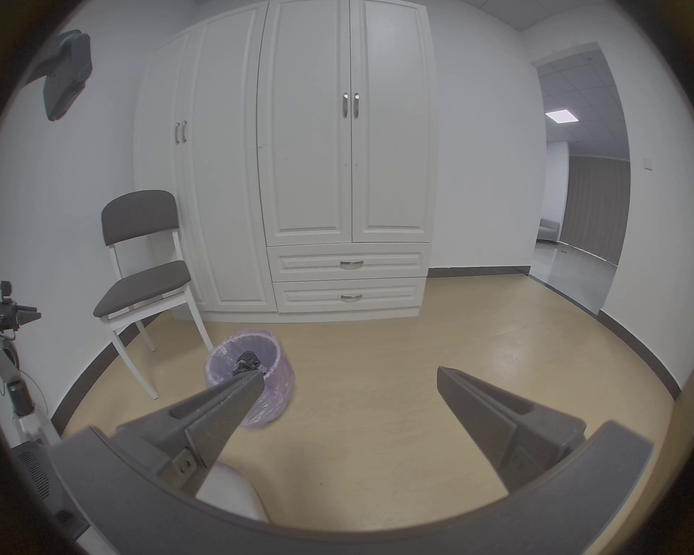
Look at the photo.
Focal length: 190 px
Is pixel (x=232, y=252) nearer to the camera than pixel (x=386, y=394), or the other way round? Tell me briefly. Measured from the camera, the closer of pixel (x=386, y=394) and pixel (x=232, y=252) is pixel (x=386, y=394).
Do you think pixel (x=403, y=174) or pixel (x=183, y=307) is closer to the camera? Tell me briefly. Out of pixel (x=403, y=174) and pixel (x=183, y=307), closest to the camera is pixel (x=403, y=174).
How far is pixel (x=517, y=305) from where the picture was taken? Use metres. Tell me briefly. From the lens, pixel (x=517, y=305) is about 1.129 metres away.
